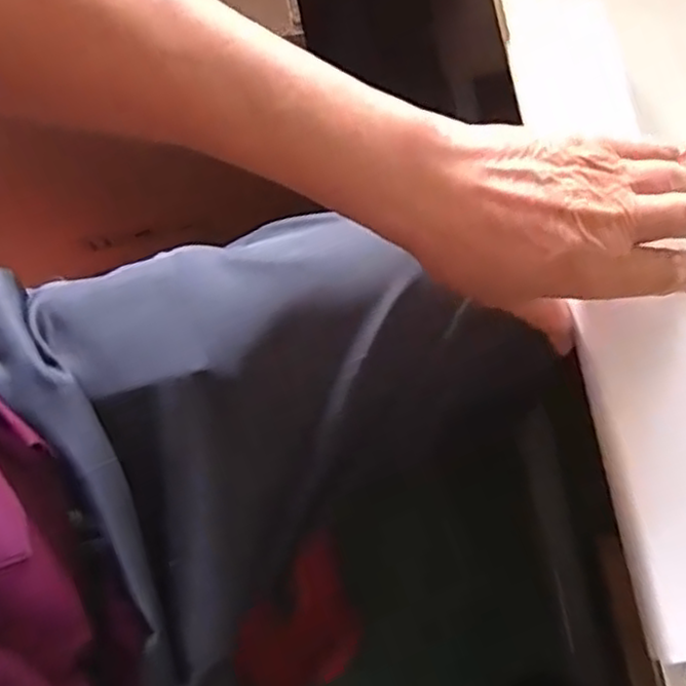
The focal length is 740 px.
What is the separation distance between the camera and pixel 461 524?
714 millimetres

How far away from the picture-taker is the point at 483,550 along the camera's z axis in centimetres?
69.8

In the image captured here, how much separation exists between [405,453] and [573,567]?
30.1 centimetres

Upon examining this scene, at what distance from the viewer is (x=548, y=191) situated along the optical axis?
0.315 metres

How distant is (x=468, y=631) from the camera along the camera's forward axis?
667mm

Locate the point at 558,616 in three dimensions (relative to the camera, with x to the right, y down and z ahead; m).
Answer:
(0.191, 0.236, 0.651)

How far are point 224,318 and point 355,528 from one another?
0.371m

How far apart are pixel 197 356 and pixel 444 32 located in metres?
0.713

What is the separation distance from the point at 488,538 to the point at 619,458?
1.169 feet

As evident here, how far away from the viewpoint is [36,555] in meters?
0.298

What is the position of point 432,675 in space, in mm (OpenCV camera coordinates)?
(81, 284, 654)

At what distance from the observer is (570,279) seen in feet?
1.065

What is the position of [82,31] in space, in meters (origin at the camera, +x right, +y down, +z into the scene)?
(-0.103, -0.126, 0.296)

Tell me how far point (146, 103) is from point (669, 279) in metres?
0.241

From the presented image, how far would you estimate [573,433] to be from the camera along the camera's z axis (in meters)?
0.702

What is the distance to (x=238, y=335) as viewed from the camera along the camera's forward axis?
0.417m

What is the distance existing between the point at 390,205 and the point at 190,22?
0.111 meters

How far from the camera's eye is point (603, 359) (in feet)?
1.216
